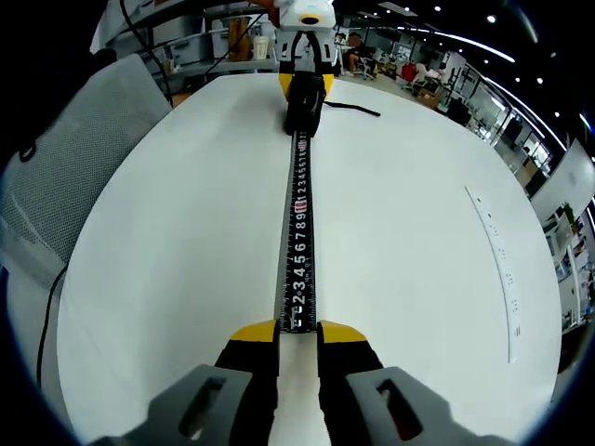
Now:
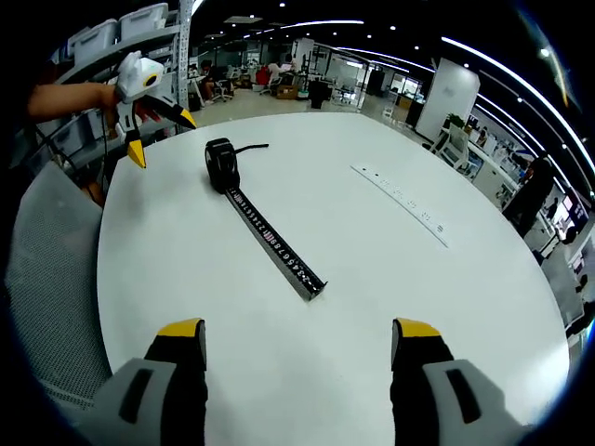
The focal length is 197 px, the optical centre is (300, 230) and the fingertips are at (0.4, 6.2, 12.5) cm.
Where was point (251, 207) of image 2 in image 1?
[307, 160]
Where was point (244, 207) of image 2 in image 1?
[300, 157]
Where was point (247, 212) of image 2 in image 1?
[301, 163]
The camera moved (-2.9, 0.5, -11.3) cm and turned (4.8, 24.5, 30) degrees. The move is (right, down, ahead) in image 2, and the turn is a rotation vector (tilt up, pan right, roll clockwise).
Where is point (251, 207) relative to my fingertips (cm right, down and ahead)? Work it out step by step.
Same point in image 1: (307, 160)
Lens distortion: small
Without the rotation = (307, 160) rotated by (-4.8, -24.5, -30) degrees = (187, 200)
Parallax in x = 187 - 251 = -64 px
Pixels from centre = 187 - 300 = -113 px
Depth = (focal length · move right - pixels from centre · move ahead) / parallax = (197 · (-2.9) - (-113) · (-11.3)) / (-64) = (-571.3 - 1276.9) / (-64) = -1848.2 / (-64) = 28.9 cm
Right of the camera ≈ -7.4 cm
Down from the camera ≈ -3.4 cm
Offset = (right, down, depth) - fingertips = (-7.4, -3.4, 28.9) - (0.4, 6.2, 12.5) = (-7.8, -9.6, 16.4) cm
Between the fingers? no
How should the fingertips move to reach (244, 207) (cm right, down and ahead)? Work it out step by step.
Same point in image 1: (300, 157)
Lens distortion: small
Without the rotation = (300, 157) rotated by (-4.8, -24.5, -30) degrees = (177, 200)
Parallax in x = 177 - 244 = -67 px
Pixels from centre = 177 - 300 = -123 px
Depth = (focal length · move right - pixels from centre · move ahead) / parallax = (197 · (-2.9) - (-123) · (-11.3)) / (-67) = (-571.3 - 1389.9) / (-67) = -1961.2 / (-67) = 29.3 cm
Right of the camera ≈ -8.7 cm
Down from the camera ≈ -3.5 cm
Offset = (right, down, depth) - fingertips = (-8.7, -3.5, 29.3) - (0.4, 6.2, 12.5) = (-9.1, -9.7, 16.8) cm
Between the fingers? no
